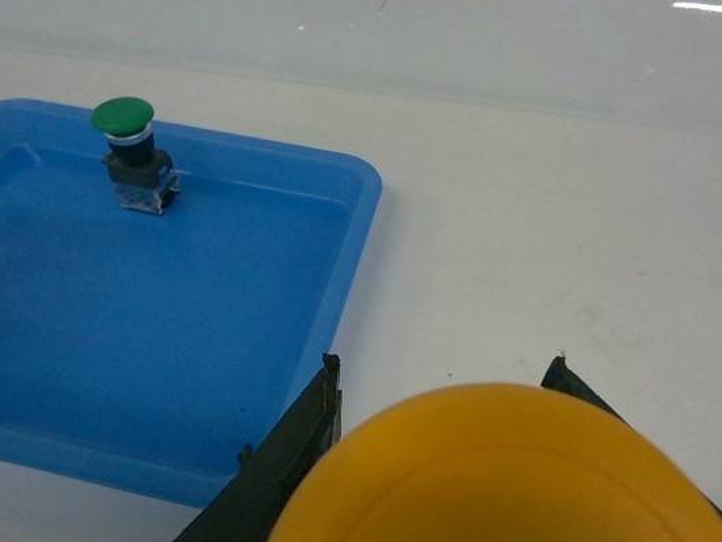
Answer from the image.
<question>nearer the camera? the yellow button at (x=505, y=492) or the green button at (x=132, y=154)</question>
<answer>yellow button</answer>
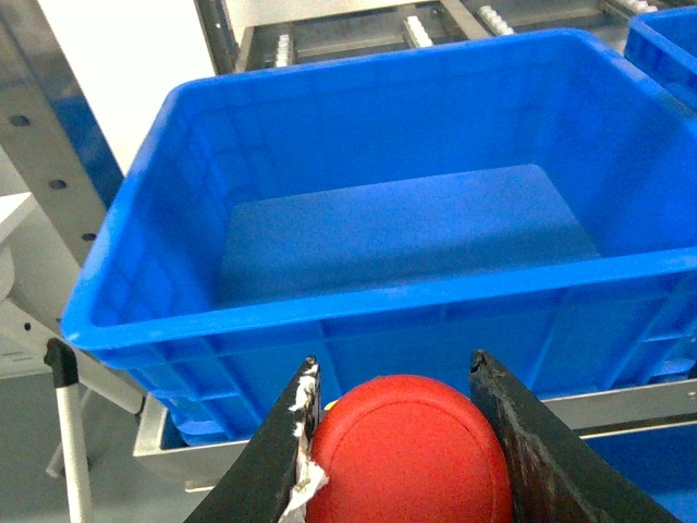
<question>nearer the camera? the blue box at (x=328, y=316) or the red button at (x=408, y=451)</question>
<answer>red button</answer>
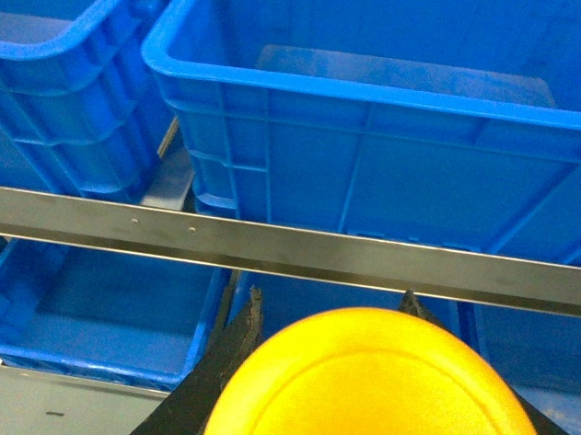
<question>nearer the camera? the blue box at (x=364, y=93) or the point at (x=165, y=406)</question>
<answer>point at (x=165, y=406)</answer>
